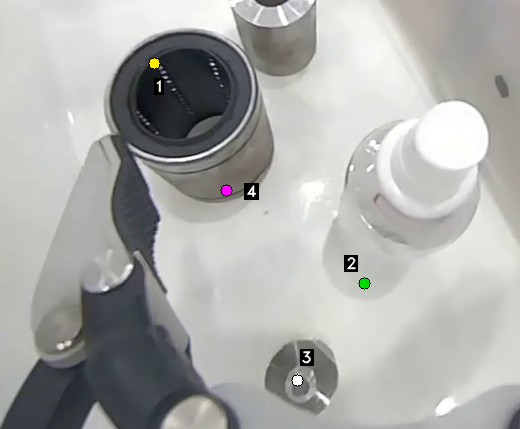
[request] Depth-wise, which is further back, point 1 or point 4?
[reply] Point 4
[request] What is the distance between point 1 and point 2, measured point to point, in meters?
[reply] Roughly 0.127 m
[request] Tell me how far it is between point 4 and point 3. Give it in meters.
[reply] Roughly 0.081 m
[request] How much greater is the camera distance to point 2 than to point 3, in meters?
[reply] Roughly 0.047 m
